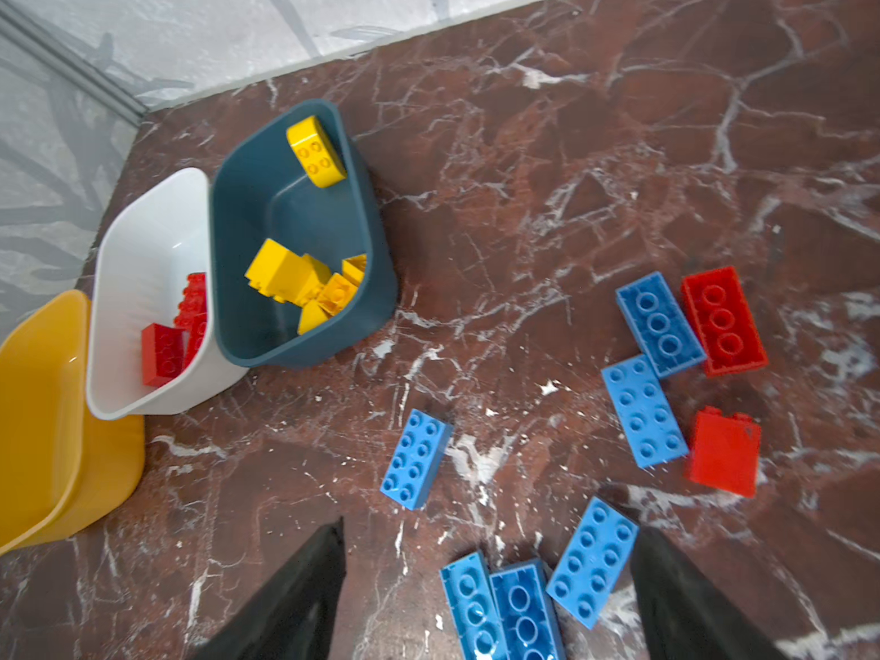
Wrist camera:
Operator: How much approach distance remains between the fingertips and the studded blue brick at (660, 326)? (Unit: meters)
Robot: 0.176 m.
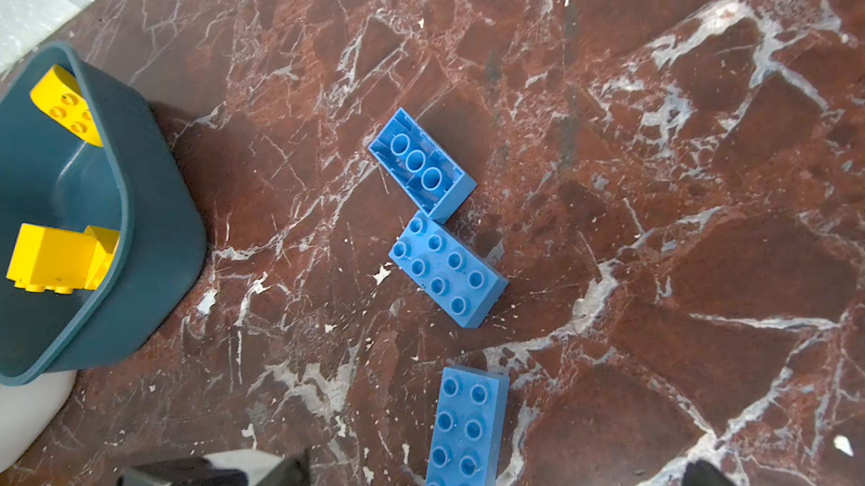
Operator: How much approach distance remains between the fingertips and the white tub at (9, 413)? (Unit: meters)
Robot: 0.169 m.
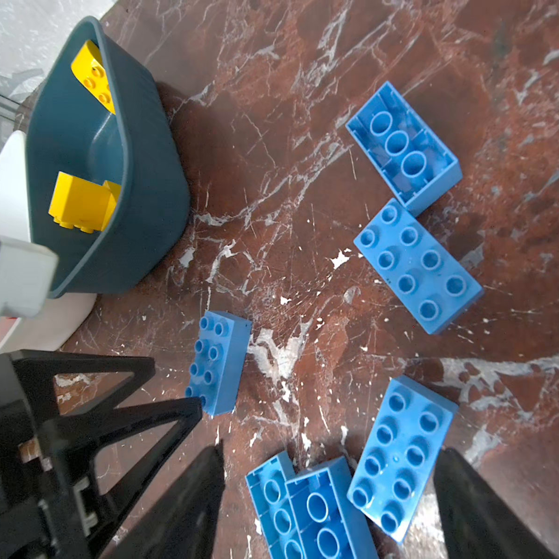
Operator: How much approach distance remains between the fingertips and the studded blue brick at (431, 282)? (Unit: meters)
Robot: 0.075 m.
